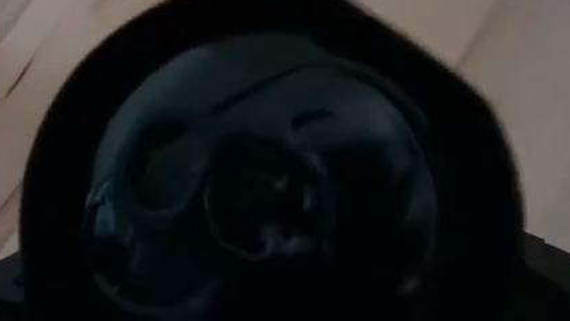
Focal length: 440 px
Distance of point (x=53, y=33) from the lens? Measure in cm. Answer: around 21.7 cm
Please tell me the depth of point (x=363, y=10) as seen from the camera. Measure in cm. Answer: around 22.0 cm
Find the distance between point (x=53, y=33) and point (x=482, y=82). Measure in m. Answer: around 0.216 m
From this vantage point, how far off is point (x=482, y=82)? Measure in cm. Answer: around 21.4 cm
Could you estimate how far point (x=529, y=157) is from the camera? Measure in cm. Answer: around 20.9 cm
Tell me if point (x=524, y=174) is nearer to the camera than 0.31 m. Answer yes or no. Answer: yes
